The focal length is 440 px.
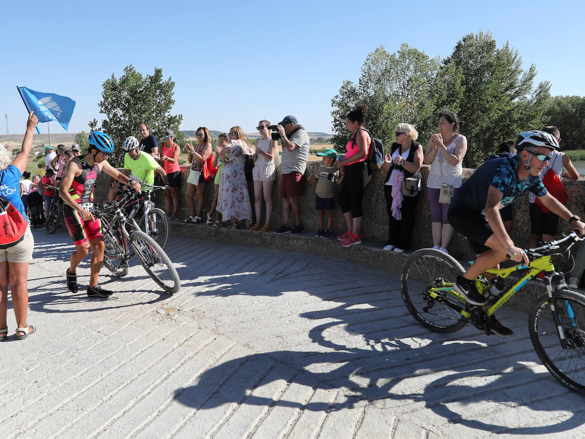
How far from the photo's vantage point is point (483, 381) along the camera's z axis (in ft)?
11.6

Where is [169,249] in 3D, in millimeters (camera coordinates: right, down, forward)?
(-2344, 563, 8461)

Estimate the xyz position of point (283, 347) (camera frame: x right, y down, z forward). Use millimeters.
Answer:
(-81, 1188, 4137)

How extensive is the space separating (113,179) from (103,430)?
883 centimetres

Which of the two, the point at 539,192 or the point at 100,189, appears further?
the point at 100,189

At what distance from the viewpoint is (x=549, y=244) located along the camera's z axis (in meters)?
3.53

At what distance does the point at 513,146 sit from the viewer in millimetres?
6501

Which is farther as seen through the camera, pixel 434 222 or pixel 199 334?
pixel 434 222

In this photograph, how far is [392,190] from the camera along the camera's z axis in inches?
244

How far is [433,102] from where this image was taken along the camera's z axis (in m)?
58.5

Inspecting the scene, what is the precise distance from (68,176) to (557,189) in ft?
18.5

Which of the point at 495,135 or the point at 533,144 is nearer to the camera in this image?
the point at 533,144

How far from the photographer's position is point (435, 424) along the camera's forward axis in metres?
3.00

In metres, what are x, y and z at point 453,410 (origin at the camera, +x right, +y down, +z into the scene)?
(1.14, 1.35, 3.15)

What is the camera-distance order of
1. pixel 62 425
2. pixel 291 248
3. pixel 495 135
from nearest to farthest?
pixel 62 425, pixel 291 248, pixel 495 135

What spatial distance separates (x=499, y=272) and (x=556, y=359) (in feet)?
2.71

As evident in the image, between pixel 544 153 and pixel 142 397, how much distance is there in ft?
11.9

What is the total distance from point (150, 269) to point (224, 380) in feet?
8.40

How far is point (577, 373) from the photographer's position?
11.5 ft

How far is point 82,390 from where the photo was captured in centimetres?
349

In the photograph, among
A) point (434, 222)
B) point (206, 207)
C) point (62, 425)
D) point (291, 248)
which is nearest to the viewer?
point (62, 425)

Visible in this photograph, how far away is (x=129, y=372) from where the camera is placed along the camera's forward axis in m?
3.74

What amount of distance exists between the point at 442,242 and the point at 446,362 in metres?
2.21
